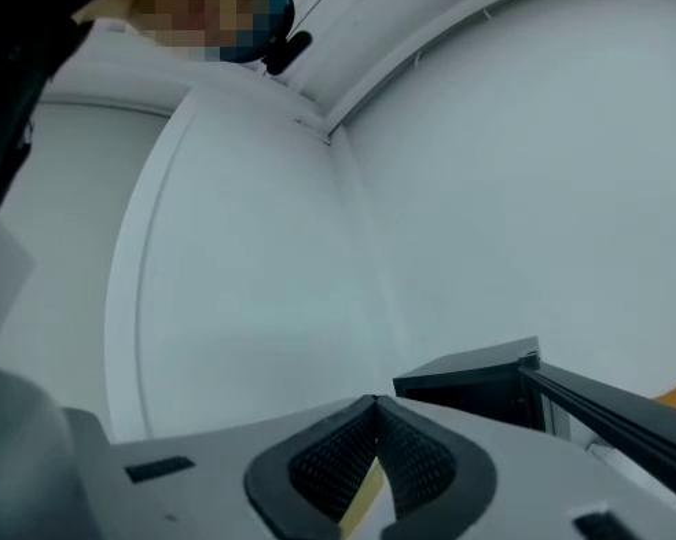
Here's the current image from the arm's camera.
[request] Please verify whether the lens is less than 130 cm from the spot at column 272, row 297.
[reply] Yes
[request] what depth is the spot at column 283, row 116 at
[cm] Leave out the unit.
[reply] 140.5
[request] How far off is the spot at column 204, row 191 from whoever took this picture (cm)? Leave out the unit.
[reply] 80.6
